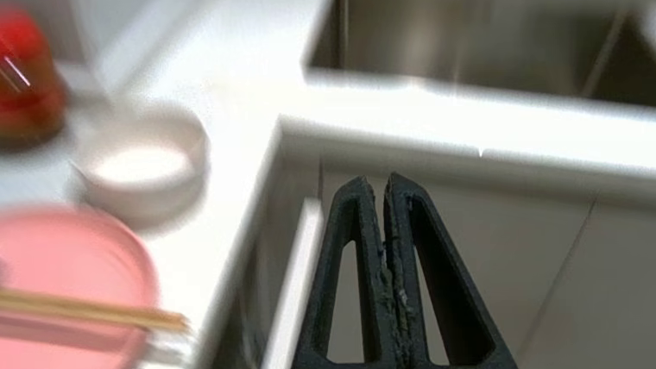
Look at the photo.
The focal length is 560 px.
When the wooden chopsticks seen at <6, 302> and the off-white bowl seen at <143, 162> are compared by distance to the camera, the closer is the wooden chopsticks.
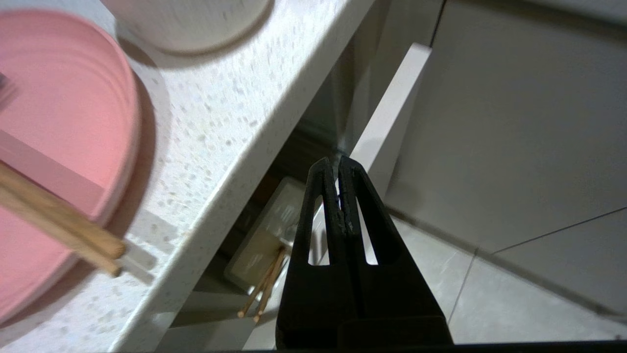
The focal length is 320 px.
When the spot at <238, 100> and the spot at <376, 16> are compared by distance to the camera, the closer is the spot at <238, 100>.
